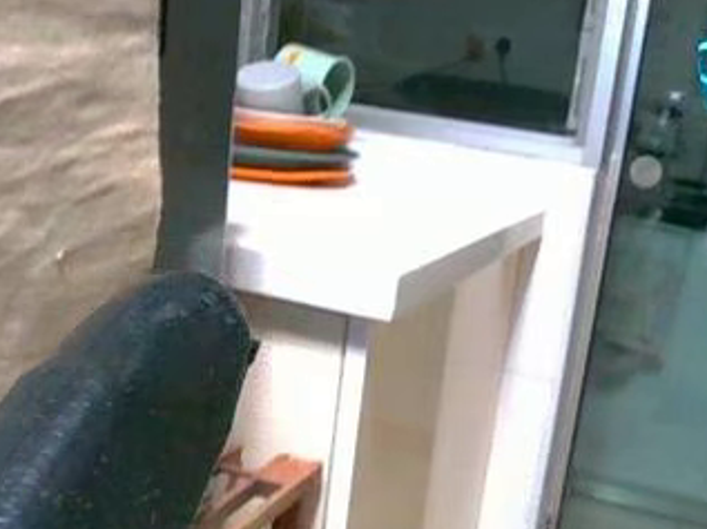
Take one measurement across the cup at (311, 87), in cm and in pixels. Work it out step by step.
True size ~ 6.5 cm
Endpoints: (305, 109), (321, 51)
Size in the image = sqrt((321 - 305)**2 + (109 - 51)**2) = 60 px
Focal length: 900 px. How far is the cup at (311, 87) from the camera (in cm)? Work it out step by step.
Depth = focal length * true size / size in the image = 900 * 6.5 / 60 = 97.5 cm
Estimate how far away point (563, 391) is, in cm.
113.4
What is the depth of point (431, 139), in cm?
111.4
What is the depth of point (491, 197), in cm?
106.2
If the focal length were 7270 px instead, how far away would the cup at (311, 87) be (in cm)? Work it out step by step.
Depth = focal length * true size / size in the image = 7270 * 6.5 / 60 = 787.6 cm
